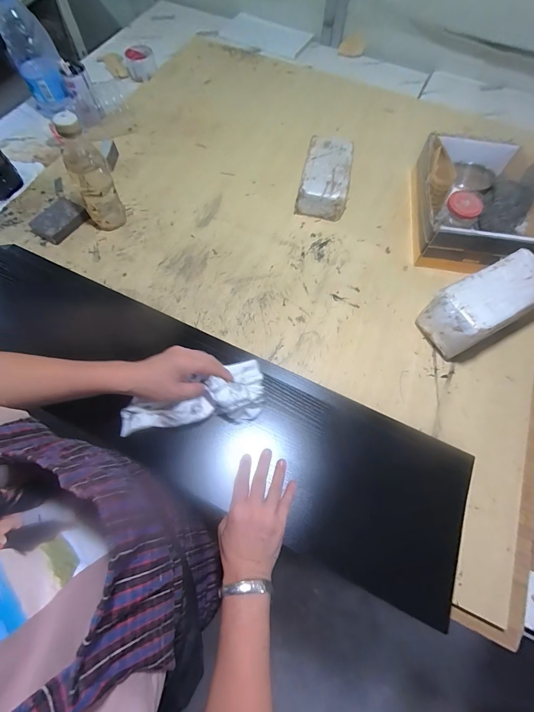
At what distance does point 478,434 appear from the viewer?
54.5cm

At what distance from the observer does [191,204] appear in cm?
76.7

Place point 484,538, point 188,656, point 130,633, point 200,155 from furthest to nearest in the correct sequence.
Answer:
point 200,155 > point 484,538 > point 188,656 > point 130,633

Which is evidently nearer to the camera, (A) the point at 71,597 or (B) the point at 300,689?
(A) the point at 71,597

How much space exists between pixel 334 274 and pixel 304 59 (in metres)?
0.91

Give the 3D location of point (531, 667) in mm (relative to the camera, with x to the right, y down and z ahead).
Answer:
(874, 1027, 1043)

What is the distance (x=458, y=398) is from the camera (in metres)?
0.57

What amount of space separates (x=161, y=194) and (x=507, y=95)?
115.9 cm

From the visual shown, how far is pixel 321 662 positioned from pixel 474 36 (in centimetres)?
211.3

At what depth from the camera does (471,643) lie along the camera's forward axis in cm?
104.4

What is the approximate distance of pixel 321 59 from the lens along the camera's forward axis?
3.467ft

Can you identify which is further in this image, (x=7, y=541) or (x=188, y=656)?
(x=188, y=656)

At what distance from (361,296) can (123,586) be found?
60.2 centimetres

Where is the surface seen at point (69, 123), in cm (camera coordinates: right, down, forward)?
(-35.2, -41.6, 56.5)

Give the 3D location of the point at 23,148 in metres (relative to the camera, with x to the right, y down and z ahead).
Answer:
(-0.720, -0.615, 0.936)

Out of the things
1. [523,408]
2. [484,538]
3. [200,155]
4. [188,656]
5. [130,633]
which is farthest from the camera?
[200,155]

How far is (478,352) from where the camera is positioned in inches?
24.26

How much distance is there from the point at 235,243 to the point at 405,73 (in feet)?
3.07

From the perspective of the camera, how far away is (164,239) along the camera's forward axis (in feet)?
2.38

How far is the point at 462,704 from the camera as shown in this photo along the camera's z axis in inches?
43.81

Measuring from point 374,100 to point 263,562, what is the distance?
1.16 metres

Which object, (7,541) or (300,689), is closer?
(7,541)

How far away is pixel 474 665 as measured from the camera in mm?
1130
